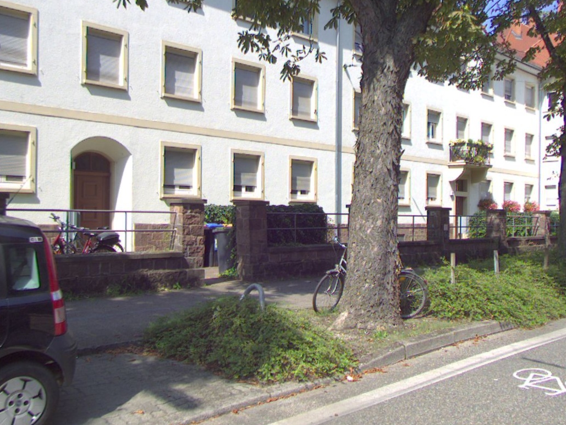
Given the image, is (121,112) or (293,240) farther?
(121,112)

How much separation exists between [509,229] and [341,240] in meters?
17.7

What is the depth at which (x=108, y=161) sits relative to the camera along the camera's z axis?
16119 millimetres

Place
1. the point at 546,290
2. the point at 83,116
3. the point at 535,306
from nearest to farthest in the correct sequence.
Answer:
the point at 535,306 < the point at 546,290 < the point at 83,116

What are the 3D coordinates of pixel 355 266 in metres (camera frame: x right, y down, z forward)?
(0.93, 0.67, 7.18)

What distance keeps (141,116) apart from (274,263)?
7.19 m

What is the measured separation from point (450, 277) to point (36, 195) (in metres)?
10.7

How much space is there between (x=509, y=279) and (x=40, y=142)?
11569 mm

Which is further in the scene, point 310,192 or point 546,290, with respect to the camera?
point 310,192

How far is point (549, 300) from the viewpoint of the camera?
8858mm

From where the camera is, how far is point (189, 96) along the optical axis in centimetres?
1744

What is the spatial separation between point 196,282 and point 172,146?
25.1ft

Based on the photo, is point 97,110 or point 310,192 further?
point 310,192

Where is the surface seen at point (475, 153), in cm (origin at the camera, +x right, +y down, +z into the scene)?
(1014, -301, 2963)

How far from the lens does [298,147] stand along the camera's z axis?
2059 centimetres

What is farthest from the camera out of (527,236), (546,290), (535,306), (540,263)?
(527,236)

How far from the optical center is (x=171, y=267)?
32.4 feet

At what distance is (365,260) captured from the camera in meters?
7.09

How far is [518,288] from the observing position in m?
8.63

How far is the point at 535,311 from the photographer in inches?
329

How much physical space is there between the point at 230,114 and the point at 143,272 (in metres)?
9.88

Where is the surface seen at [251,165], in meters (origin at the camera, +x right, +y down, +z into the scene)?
(-1.15, -1.59, 19.21)

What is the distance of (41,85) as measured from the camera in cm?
1405
